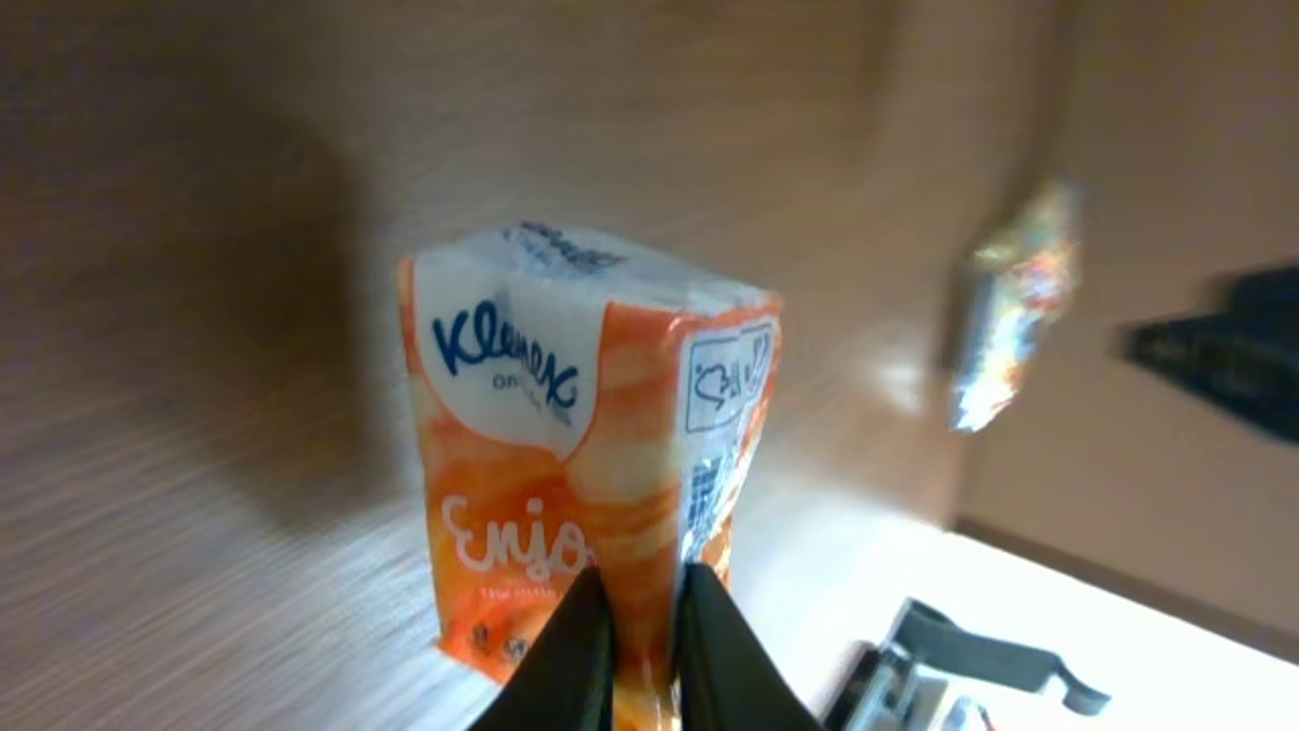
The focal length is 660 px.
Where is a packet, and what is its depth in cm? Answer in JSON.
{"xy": [1026, 260], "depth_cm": 49.0}
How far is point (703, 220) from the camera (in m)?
0.194
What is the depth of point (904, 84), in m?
0.297
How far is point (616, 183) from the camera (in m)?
0.160
